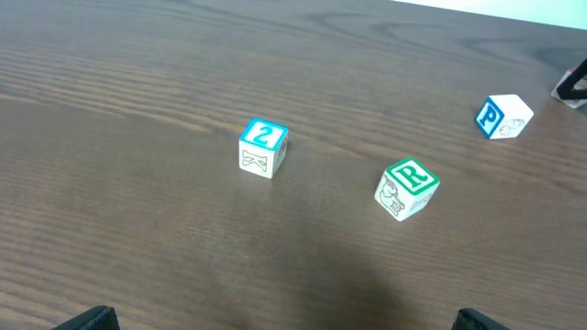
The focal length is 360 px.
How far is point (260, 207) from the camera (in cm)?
26.5
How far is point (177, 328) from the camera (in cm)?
20.6
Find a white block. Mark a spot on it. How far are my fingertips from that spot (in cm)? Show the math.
Where the fingertips would meet: at (278, 328), depth ≈ 9.5 cm
White block: at (265, 137), depth ≈ 26.5 cm
Forward = object depth - fingertip depth = 26.5 - 9.5 = 17.0 cm
Right of the fingertips ≈ -1.2 cm
Down from the fingertips ≈ -8.0 cm
Straight-line distance = sqrt(forward^2 + right^2 + down^2) = sqrt(17.0^2 + (-1.2)^2 + (-8.0)^2) = 18.8 cm
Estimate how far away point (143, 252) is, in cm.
23.4
